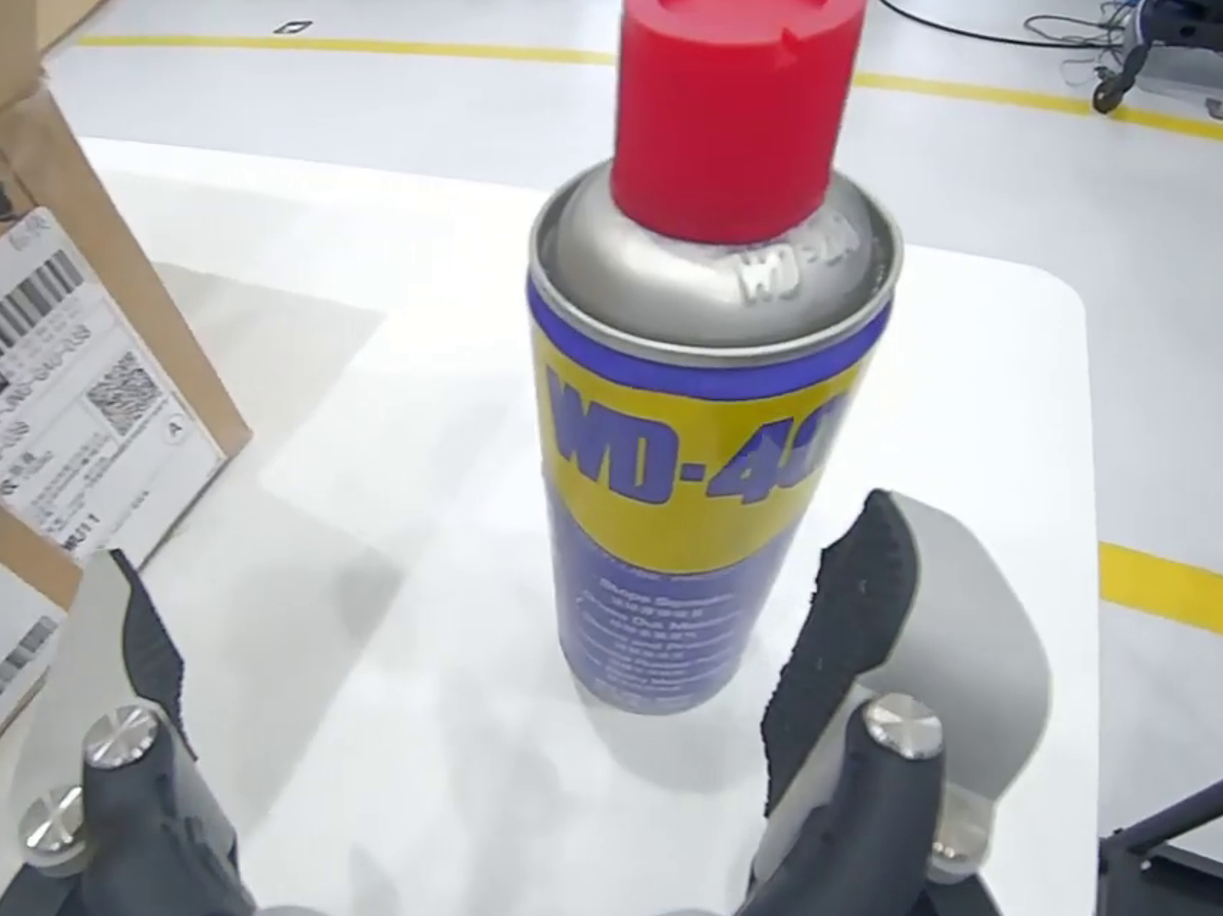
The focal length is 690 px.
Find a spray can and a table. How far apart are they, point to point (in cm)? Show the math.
Spray can: at (708, 411), depth: about 11.2 cm
Table: at (339, 427), depth: about 32.0 cm
Gap in the image plane: about 11.5 cm
Depth gap = 32.0 - 11.2 = 20.8 cm
Total distance = sqrt(gap in the image plane^2 + depth gap^2) = sqrt(11.5^2 + 20.8^2) = 23.8 cm
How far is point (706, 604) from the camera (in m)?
0.16
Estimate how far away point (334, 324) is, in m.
0.36
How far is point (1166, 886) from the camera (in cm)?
57.2
